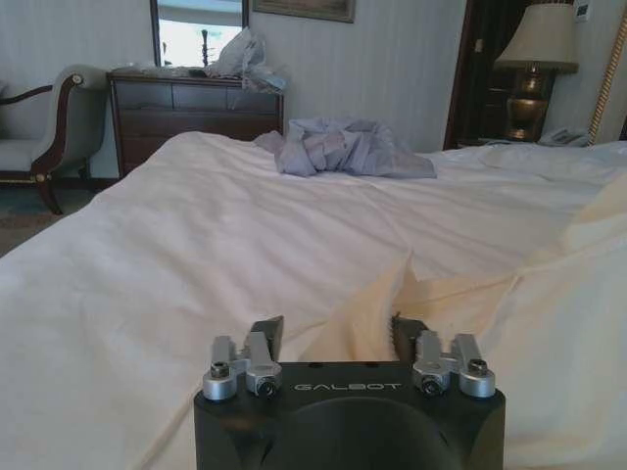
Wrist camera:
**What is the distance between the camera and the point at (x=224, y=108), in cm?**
265.3

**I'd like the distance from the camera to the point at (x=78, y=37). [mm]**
2741

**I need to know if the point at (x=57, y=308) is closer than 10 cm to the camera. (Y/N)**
N.

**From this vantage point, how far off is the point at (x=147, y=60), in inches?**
112.7

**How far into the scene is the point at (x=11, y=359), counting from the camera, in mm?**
216

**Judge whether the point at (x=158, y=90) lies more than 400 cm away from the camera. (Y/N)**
N.

